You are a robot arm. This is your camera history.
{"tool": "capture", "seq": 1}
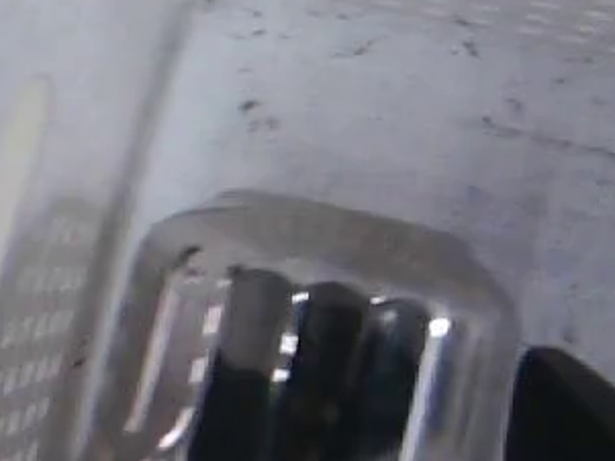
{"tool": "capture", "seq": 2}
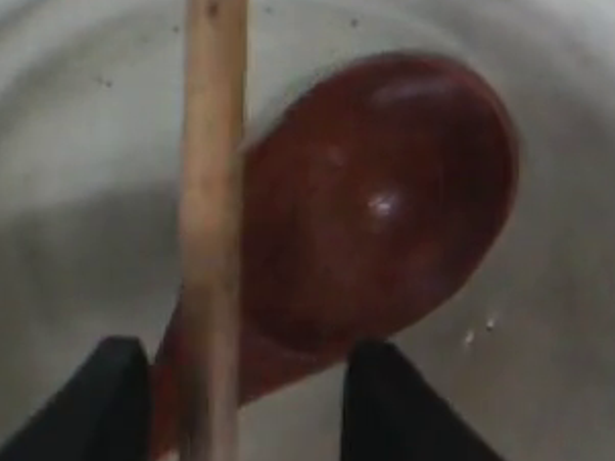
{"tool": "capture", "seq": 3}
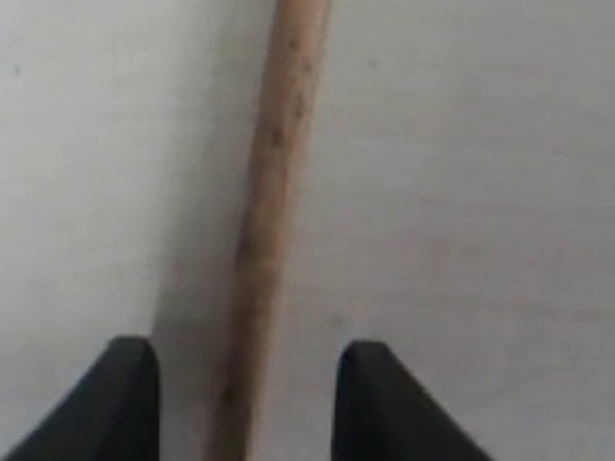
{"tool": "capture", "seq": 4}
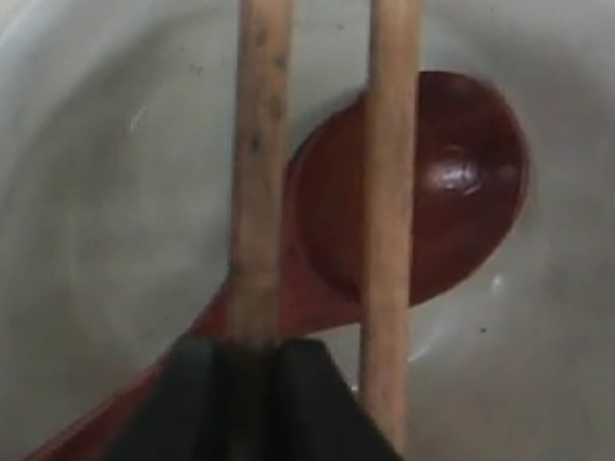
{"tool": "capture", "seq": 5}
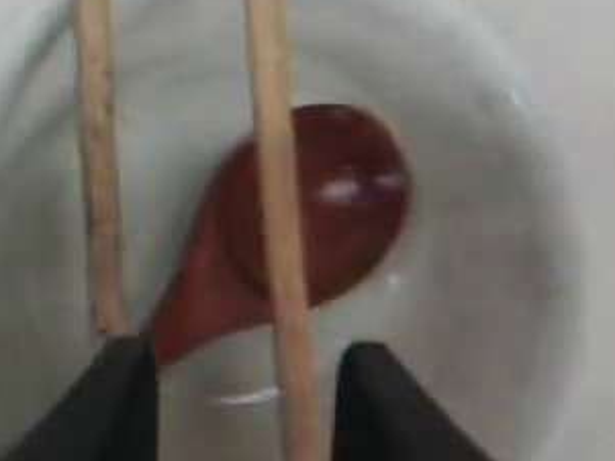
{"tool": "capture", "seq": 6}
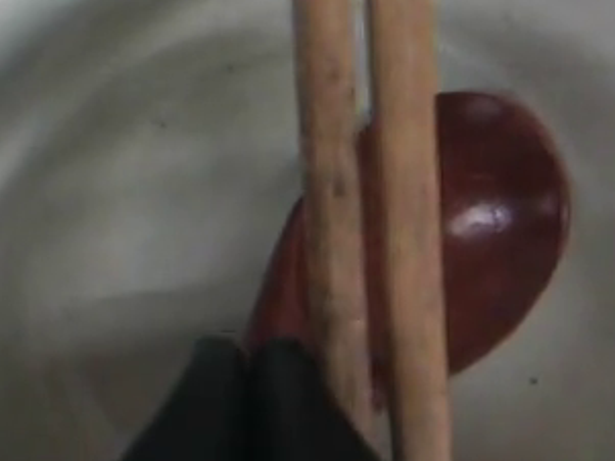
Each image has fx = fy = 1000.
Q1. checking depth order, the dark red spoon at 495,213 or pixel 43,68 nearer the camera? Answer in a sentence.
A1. Out of the dark red spoon at 495,213 and pixel 43,68, closest to the camera is pixel 43,68.

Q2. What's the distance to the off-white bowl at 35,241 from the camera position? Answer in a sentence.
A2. From the viewpoint of this photo, the off-white bowl at 35,241 is 15.3 cm away.

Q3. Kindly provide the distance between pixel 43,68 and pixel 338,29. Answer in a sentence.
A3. The vector from pixel 43,68 to pixel 338,29 has a length of 3.7 cm.

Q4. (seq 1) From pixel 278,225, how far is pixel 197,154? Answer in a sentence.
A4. The estimated distance from pixel 197,154 to pixel 278,225 is 5.8 cm.

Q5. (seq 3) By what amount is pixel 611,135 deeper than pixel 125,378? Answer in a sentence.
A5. Pixel 611,135 is more remote from the camera than pixel 125,378 by 3.5 cm.

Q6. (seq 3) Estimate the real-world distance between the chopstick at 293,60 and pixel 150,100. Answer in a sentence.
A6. The segment joining the chopstick at 293,60 and pixel 150,100 has a length of 2.0 cm.

